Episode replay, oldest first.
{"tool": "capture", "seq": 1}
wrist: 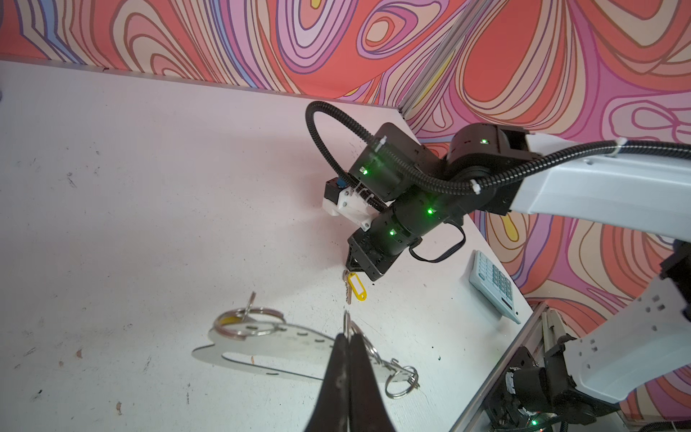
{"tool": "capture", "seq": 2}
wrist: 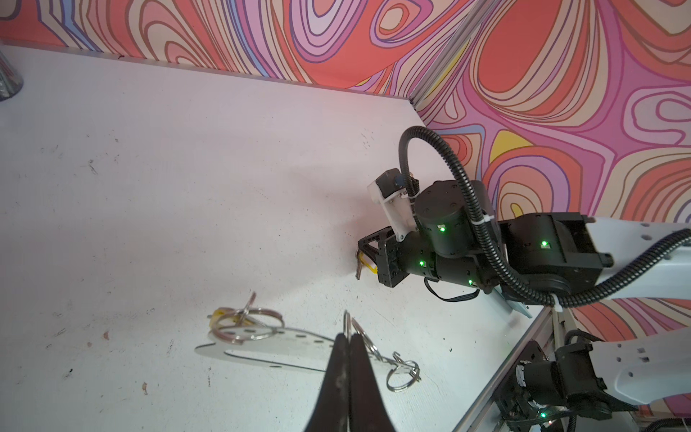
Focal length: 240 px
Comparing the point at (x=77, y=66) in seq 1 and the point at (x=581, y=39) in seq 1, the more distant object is the point at (x=581, y=39) in seq 1.
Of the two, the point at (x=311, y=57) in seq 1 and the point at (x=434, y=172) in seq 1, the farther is the point at (x=311, y=57) in seq 1.
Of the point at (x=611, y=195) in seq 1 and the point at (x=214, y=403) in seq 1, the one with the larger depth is the point at (x=214, y=403) in seq 1.
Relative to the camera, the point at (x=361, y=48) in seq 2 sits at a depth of 25.5 in.
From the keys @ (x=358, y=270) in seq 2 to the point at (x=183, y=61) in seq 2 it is 20.4 in.
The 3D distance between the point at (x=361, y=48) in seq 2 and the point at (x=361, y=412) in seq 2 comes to 29.3 in.
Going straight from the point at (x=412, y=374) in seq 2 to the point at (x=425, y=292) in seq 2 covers 5.7 in.
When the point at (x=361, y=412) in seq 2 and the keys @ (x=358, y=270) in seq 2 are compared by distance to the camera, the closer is the point at (x=361, y=412) in seq 2.
